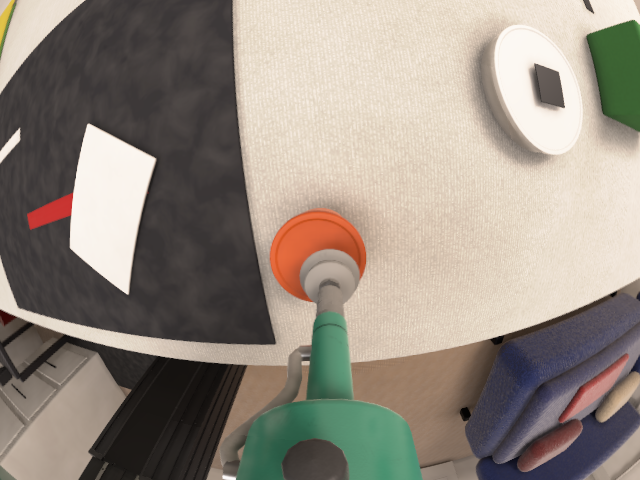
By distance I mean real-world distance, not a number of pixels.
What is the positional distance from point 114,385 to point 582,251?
2.781 metres

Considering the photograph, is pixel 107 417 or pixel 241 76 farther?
pixel 107 417

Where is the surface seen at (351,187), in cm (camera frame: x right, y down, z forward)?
(3.4, -5.7, 27.0)

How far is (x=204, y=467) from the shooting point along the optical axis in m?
0.375

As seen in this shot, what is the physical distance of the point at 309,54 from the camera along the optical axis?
0.228 meters

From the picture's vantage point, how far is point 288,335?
329mm

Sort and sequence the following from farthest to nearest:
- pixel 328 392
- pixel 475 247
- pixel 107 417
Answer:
pixel 107 417, pixel 475 247, pixel 328 392

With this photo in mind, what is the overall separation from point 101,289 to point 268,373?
1165mm

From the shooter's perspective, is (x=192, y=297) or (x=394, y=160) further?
(x=192, y=297)

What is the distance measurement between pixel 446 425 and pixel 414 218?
80.98 inches

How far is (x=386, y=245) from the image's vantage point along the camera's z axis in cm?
28.8

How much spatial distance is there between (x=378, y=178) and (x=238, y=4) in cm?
28.0

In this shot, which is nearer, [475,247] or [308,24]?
[308,24]

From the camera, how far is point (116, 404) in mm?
1366

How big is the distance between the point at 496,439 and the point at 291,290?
1590 millimetres

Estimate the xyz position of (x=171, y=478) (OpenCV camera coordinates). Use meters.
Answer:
(-0.294, 0.472, 0.283)

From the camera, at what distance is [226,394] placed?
592mm

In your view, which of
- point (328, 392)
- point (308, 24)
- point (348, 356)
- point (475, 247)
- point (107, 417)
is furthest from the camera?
point (107, 417)

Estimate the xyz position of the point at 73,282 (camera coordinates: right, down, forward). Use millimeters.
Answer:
(-475, 82, 324)

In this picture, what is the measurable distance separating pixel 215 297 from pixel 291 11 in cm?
36.8

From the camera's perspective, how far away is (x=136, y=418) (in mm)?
409

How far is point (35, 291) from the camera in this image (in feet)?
1.144

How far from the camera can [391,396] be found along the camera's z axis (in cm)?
131.2
